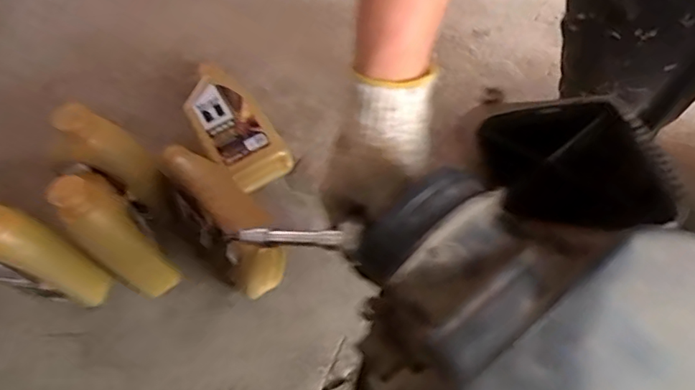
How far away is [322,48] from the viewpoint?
0.892 metres

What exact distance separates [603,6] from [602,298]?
0.290 meters

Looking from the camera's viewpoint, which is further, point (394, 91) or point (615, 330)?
point (394, 91)

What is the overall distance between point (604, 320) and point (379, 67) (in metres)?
0.183

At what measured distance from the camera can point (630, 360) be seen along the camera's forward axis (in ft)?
0.733

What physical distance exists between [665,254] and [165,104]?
86.2cm

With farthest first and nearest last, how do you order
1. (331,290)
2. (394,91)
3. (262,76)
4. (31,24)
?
(31,24)
(262,76)
(331,290)
(394,91)

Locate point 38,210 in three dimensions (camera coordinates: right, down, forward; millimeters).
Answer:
(-543, 27, 949)

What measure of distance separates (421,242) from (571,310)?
0.233 ft

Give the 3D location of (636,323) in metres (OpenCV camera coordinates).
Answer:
(0.121, 0.054, 0.227)

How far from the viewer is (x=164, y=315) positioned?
73.2cm

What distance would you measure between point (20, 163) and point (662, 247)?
3.199 ft

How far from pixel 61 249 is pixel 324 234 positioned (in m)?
0.430

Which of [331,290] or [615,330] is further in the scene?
[331,290]

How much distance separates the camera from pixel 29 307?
77.7cm

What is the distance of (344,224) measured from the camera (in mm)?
368

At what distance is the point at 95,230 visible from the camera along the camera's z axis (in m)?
0.609

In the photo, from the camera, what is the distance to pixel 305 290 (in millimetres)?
714

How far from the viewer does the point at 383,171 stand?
333 mm

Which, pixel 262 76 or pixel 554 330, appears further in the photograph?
pixel 262 76

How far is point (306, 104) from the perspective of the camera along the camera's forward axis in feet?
2.812

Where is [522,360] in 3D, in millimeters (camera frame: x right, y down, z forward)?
(73, 69, 224)

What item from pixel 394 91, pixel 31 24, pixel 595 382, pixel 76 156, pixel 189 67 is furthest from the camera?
pixel 31 24
